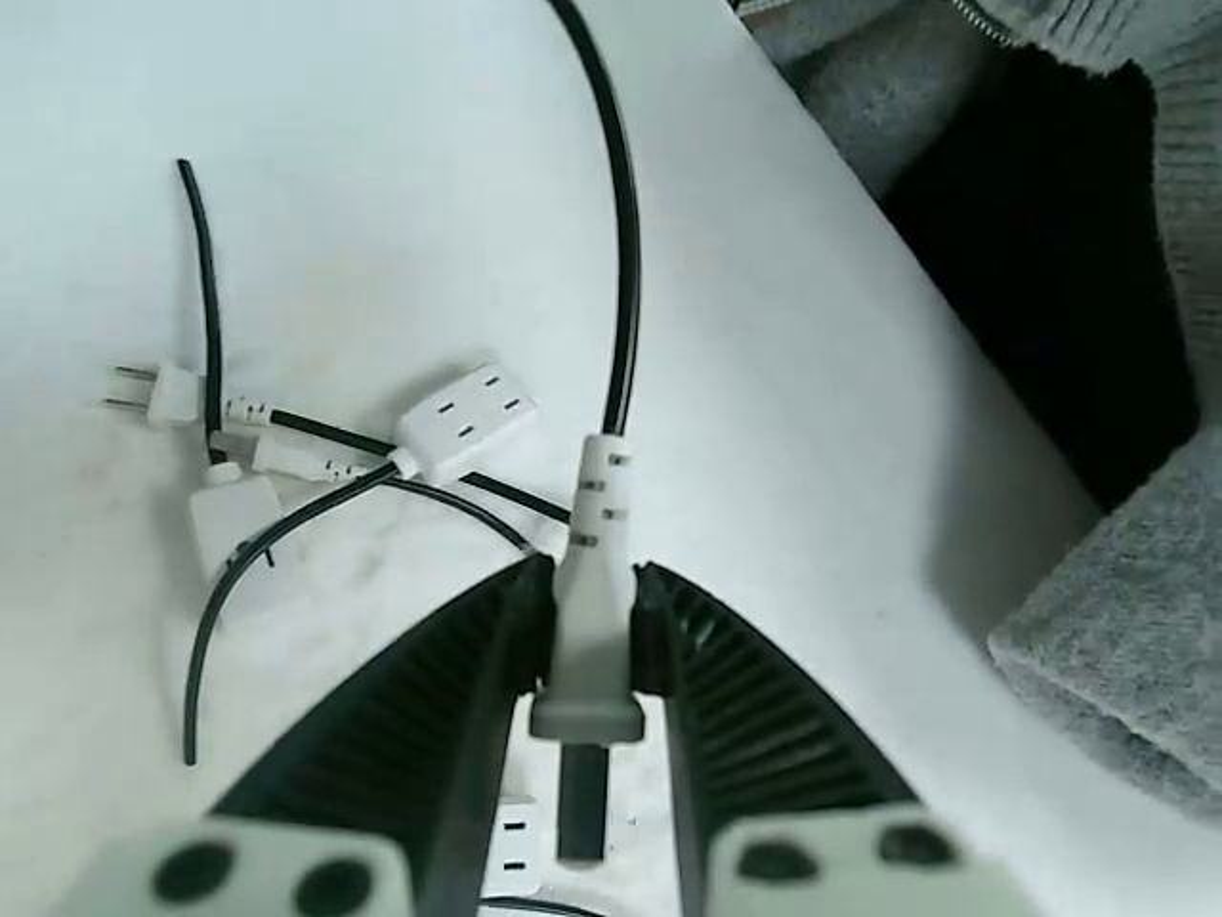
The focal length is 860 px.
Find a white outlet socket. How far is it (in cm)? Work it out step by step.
Position in the image: (468, 423)
Edges: (399, 470), (515, 383)
Span in the image = sqrt((515 - 399)^2 + (470 - 383)^2) = 145 px
Actual span: about 5.7 cm
Depth = focal length * actual span / span in the image = 860 * 5.7 / 145 = 33.8 cm
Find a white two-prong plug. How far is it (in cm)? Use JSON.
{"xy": [583, 640], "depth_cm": 12.2}
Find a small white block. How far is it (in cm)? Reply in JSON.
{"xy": [231, 522], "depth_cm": 30.0}
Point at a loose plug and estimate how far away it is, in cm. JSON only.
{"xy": [151, 396], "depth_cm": 30.5}
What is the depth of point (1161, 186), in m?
0.319
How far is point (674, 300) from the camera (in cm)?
39.6
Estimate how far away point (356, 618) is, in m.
0.304
